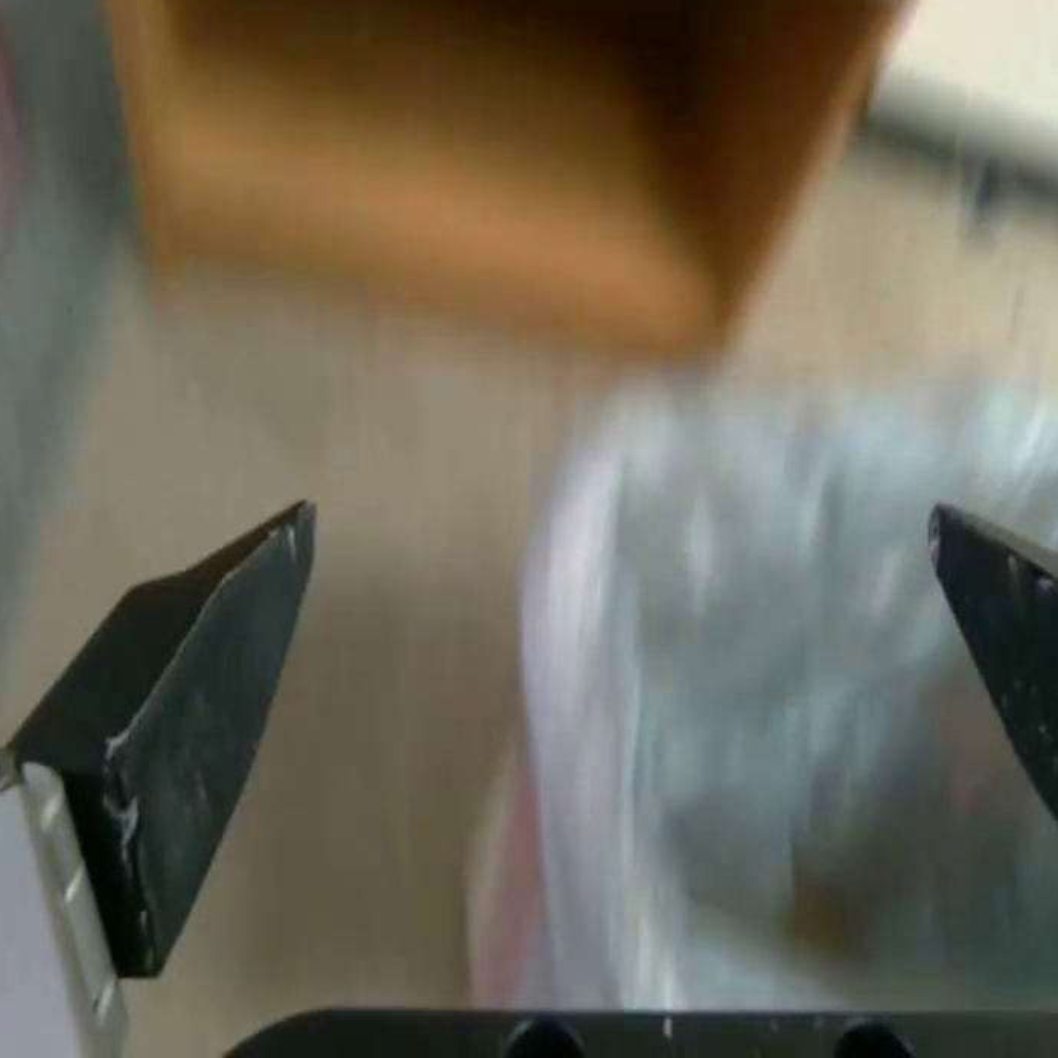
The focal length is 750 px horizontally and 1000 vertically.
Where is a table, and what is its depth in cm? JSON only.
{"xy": [428, 162], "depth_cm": 52.7}
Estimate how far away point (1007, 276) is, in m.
0.808
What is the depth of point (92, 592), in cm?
42.1
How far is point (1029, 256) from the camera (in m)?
0.839
